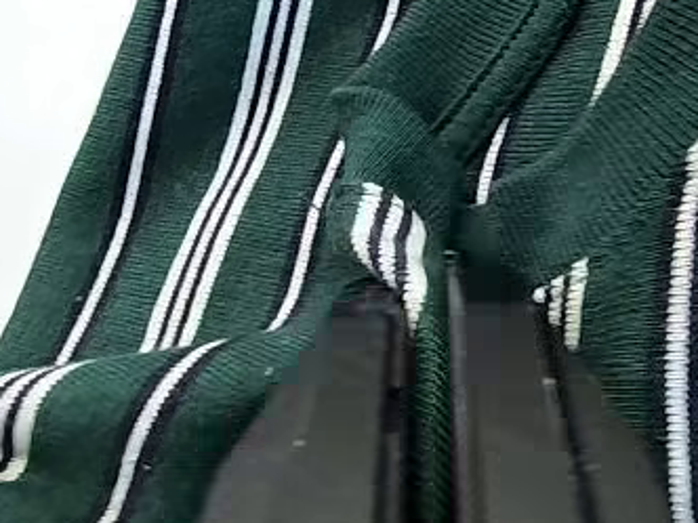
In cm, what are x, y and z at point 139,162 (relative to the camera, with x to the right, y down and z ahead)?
(-4.4, -2.1, 13.6)

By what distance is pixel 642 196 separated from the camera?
0.261ft

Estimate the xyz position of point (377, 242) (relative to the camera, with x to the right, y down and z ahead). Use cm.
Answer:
(0.4, -0.3, 9.1)

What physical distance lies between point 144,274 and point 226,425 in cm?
5.2

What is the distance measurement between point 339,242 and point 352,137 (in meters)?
0.019

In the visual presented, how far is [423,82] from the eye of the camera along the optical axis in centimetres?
10.8

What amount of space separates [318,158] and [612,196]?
0.191 ft

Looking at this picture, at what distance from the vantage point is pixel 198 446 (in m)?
0.092

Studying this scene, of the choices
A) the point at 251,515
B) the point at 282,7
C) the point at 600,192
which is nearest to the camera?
the point at 251,515

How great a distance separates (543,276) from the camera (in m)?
0.087

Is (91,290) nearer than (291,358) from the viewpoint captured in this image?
No

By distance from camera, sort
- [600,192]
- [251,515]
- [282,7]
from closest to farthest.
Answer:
1. [251,515]
2. [600,192]
3. [282,7]

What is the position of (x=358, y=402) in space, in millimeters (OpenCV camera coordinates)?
(1, 15, 68)

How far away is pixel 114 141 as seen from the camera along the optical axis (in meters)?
0.137

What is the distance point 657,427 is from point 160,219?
101 millimetres

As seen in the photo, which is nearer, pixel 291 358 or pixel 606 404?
pixel 606 404

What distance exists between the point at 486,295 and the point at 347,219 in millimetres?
24

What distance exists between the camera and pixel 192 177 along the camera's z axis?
135 millimetres

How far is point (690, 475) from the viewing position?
72 millimetres

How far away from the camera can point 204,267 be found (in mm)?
126

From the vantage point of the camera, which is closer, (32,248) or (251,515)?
(251,515)

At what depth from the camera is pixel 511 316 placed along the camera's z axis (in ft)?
0.263
